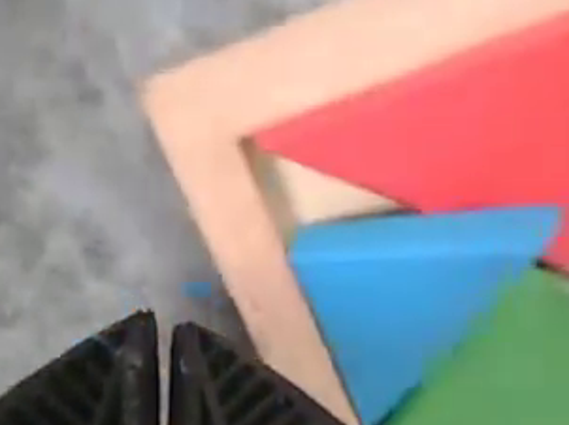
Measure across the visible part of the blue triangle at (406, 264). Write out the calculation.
True size ≈ 2.1 cm
Edges: (358, 218), (470, 324)
Size in pixels = √((470 − 358)² + (324 − 218)²) = 154 px
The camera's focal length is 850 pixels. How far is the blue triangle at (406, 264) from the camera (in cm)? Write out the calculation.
Depth = focal length × true size ÷ size in pixels = 850 × 2.1 ÷ 154 = 11.6 cm
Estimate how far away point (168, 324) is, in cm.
13.0
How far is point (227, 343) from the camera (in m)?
0.12
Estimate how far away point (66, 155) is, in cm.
11.9
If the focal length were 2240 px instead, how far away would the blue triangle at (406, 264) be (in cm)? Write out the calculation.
Depth = focal length × true size ÷ size in pixels = 2240 × 2.1 ÷ 154 = 30.5 cm
